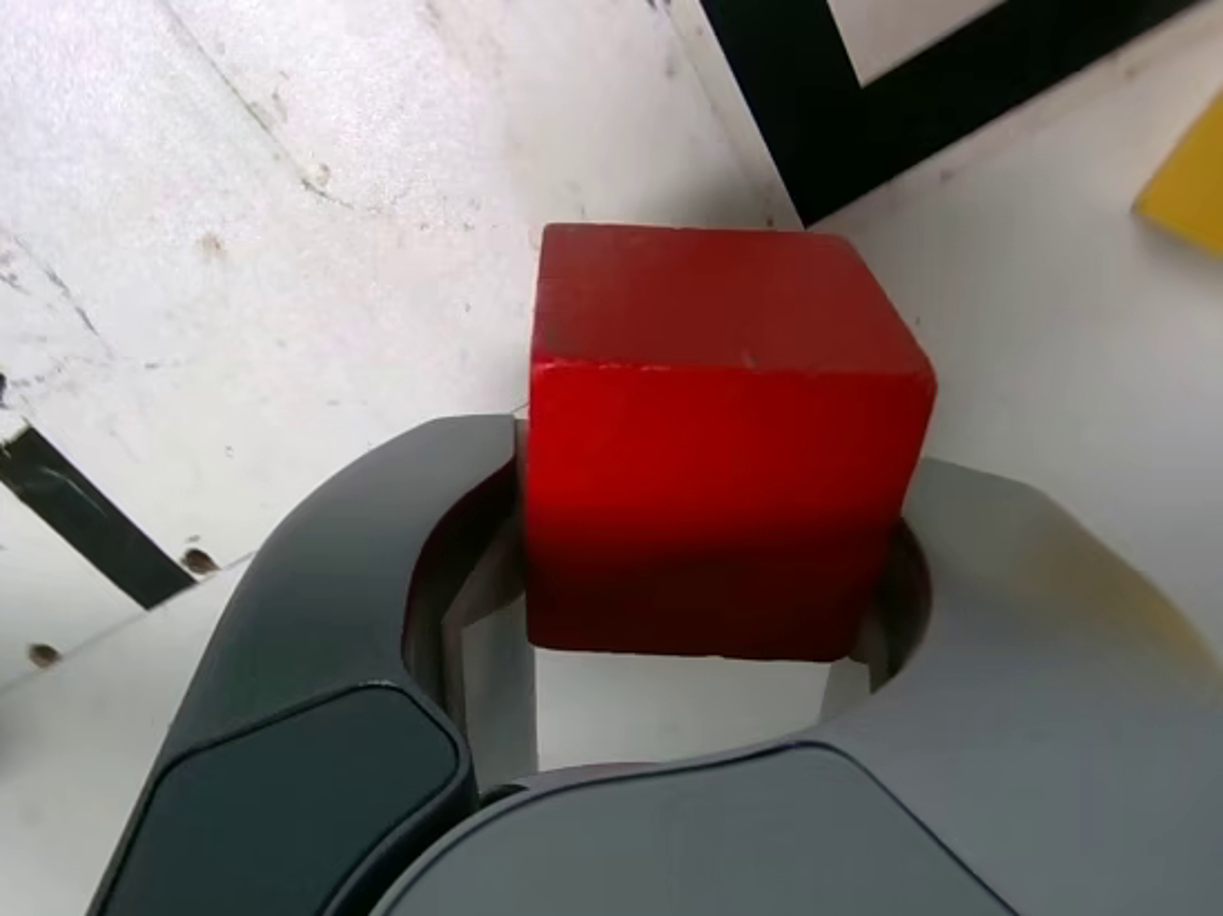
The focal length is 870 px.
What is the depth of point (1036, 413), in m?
0.18
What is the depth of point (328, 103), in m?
0.16
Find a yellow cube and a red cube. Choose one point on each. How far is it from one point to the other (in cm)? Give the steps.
Yellow cube: at (1188, 179), depth ≈ 15.2 cm
Red cube: at (722, 424), depth ≈ 8.6 cm
Difference across the image ≈ 11.2 cm
Depth difference = 15.2 - 8.6 = 6.6 cm
Distance = √(difference across the image² + depth difference²) = √(11.2² + 6.6²) = 13.0 cm
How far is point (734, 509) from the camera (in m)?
0.09
